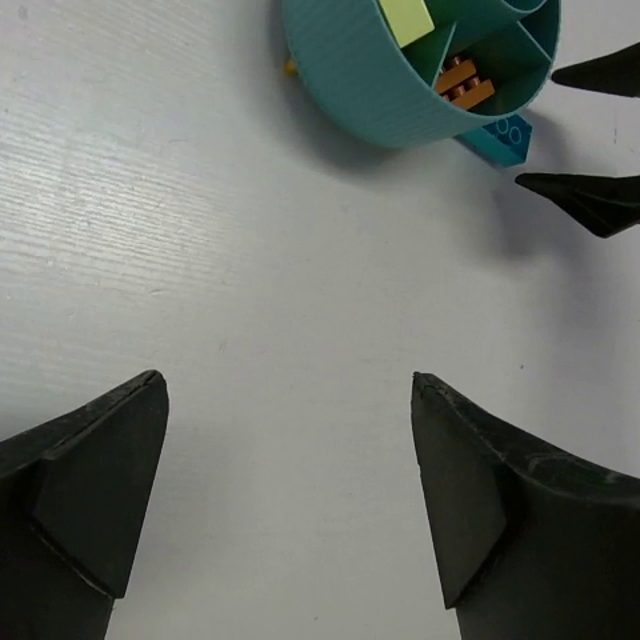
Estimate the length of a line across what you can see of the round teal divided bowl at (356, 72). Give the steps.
Actual size: about 14.6 cm
Edges: (299, 74), (548, 74)
Size in the image = 548 - 299 = 249 px
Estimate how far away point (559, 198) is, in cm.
38.5
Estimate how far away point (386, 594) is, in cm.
37.4
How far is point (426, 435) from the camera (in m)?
0.129
